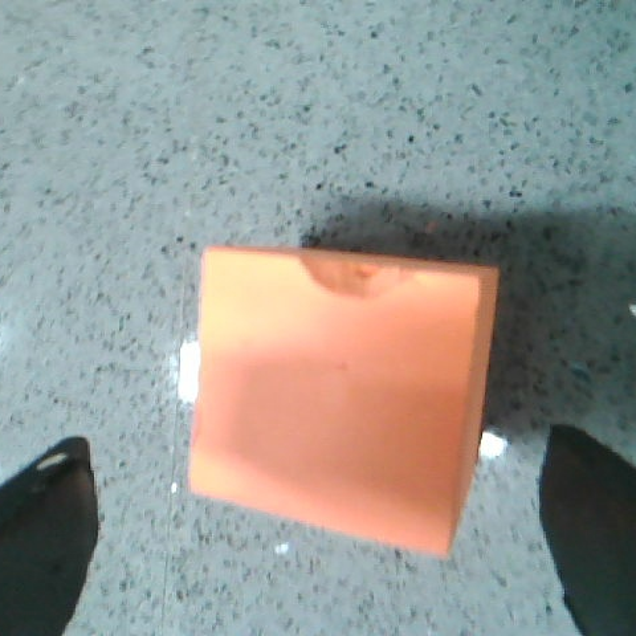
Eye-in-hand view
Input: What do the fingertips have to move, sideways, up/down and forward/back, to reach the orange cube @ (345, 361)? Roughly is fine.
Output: right by 0 centimeters, up by 2 centimeters and forward by 1 centimeter
